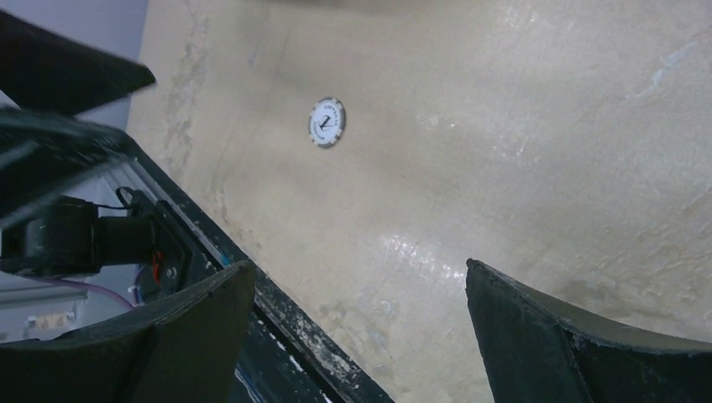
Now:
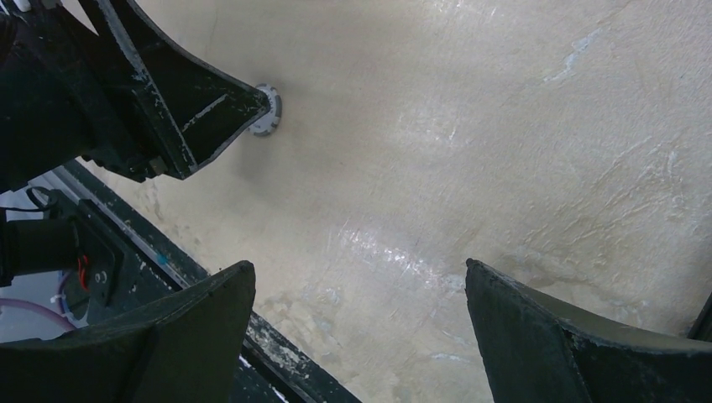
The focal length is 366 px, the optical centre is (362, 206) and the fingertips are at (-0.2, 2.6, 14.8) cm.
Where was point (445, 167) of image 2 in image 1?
[511, 185]
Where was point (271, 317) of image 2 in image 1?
[325, 324]
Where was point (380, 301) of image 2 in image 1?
[436, 318]
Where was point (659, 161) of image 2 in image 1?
out of view
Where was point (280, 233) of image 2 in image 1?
[339, 243]
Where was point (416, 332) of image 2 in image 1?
[473, 352]
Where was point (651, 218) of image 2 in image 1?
out of view
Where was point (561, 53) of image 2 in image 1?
[647, 68]
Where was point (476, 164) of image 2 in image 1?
[545, 184]
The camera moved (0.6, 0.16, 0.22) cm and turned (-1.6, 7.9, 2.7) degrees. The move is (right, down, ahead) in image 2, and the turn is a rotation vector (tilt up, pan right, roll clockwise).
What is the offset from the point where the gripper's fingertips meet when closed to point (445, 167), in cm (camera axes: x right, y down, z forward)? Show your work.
Same point in image 1: (511, 185)
Lens distortion: small
Corrected for the turn = (511, 185) rotated by (1.6, -7.9, -2.7) degrees = (454, 170)
Parallax in x = 454 - 445 = 9 px, too small to triangulate
Estimated depth ≈ 20.4 cm
Right of the camera = (x - centre x) * depth / focal length = (445 - 362) * 20.4 / 366 = 4.6 cm
Down from the camera = (y - centre y) * depth / focal length = (167 - 206) * 20.4 / 366 = -2.2 cm
Offset = (right, down, depth) - fingertips = (4.6, -2.2, 20.4) - (-0.2, 2.6, 14.8) = (4.8, -4.8, 5.6) cm
If I closed now, would that point be between the fingertips? no
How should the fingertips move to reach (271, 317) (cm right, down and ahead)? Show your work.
Same point in image 1: (325, 324)
Lens distortion: small
Corrected for the turn = (325, 324) rotated by (1.6, -7.9, -2.7) degrees = (279, 318)
Parallax in x = 279 - 271 = 8 px, too small to triangulate
Estimated depth ≈ 28.1 cm
Right of the camera = (x - centre x) * depth / focal length = (271 - 362) * 28.1 / 366 = -7.0 cm
Down from the camera = (y - centre y) * depth / focal length = (317 - 206) * 28.1 / 366 = 8.5 cm
Offset = (right, down, depth) - fingertips = (-7.0, 8.5, 28.1) - (-0.2, 2.6, 14.8) = (-6.8, 5.9, 13.3) cm
If I closed now, would that point be between the fingertips? no
